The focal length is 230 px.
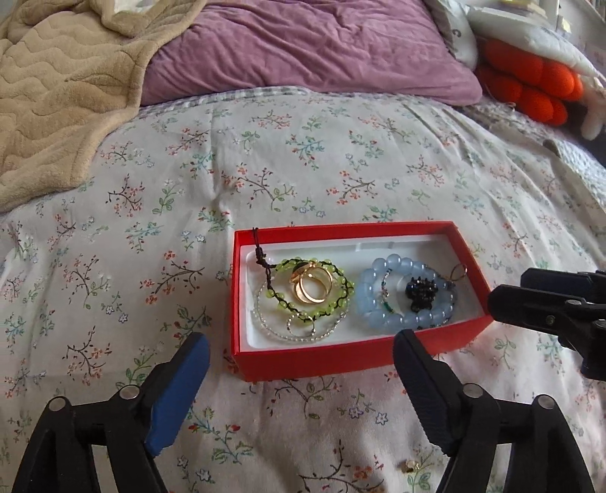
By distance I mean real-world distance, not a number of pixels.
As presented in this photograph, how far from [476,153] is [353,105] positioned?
213 mm

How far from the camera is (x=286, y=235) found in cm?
20.4

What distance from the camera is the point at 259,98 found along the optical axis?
400 mm

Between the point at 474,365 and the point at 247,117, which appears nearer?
the point at 474,365

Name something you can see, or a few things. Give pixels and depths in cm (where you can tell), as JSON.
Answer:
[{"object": "green bead bracelet", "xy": [343, 283]}, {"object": "purple pillow", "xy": [303, 49], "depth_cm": 45.5}, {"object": "beige blanket", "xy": [57, 95]}, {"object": "small gold pendant", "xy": [411, 466], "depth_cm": 13.8}, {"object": "clear bead chain", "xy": [299, 336]}, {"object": "orange plush", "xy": [530, 87]}]

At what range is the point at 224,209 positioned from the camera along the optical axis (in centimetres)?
28.2

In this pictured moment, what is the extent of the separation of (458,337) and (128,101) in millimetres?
626

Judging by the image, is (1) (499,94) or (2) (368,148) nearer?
(2) (368,148)

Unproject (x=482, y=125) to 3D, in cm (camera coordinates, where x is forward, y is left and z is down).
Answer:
(49.8, -41.5, -30.0)

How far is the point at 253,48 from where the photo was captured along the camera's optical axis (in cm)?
43.9

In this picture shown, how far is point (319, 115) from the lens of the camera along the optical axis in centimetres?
36.3

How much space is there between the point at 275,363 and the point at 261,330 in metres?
0.026

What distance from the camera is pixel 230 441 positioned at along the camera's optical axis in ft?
0.486

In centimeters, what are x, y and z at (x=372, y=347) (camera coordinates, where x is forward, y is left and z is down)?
(15.3, -4.0, 5.4)

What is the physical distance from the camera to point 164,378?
7.7 centimetres

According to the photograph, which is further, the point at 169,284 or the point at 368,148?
the point at 368,148

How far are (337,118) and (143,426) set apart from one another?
40.3 cm

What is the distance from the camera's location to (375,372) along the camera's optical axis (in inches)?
7.35
